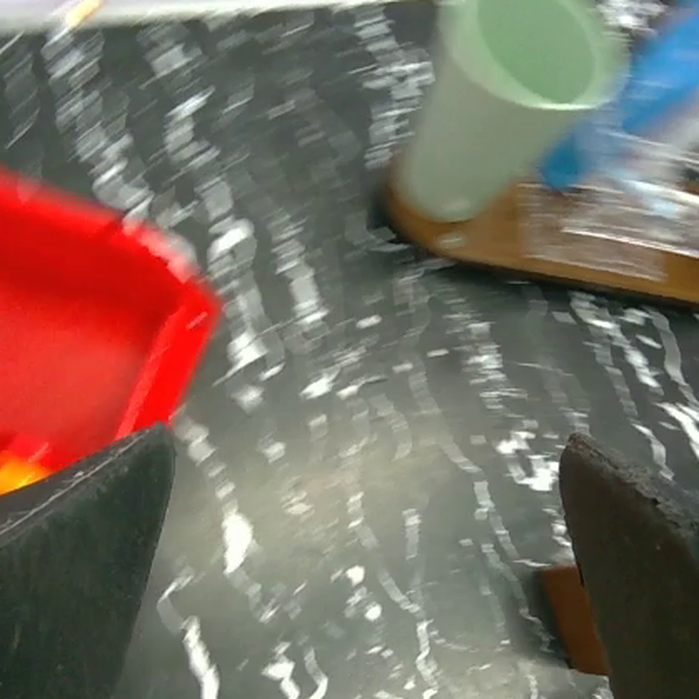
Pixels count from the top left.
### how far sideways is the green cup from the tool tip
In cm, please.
right 8.6 cm

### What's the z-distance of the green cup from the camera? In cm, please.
35.7 cm

